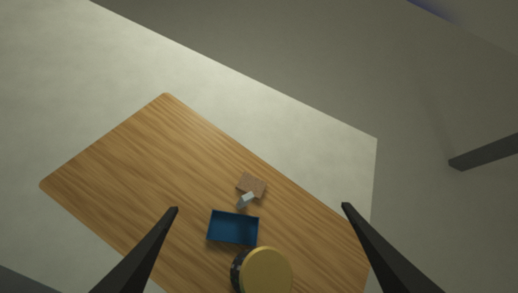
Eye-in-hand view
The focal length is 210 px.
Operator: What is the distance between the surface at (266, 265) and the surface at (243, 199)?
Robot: 11 cm
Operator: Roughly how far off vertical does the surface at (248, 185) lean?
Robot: 90 deg
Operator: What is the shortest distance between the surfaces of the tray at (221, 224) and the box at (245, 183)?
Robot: 3 cm
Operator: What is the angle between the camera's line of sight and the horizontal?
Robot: 59 deg
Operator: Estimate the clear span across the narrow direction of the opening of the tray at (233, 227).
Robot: 5 cm
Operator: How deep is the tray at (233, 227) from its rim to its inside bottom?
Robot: 1 cm
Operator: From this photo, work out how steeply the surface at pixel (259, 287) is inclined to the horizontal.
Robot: 0 deg
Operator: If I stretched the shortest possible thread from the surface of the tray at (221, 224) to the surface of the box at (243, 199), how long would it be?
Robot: 1 cm
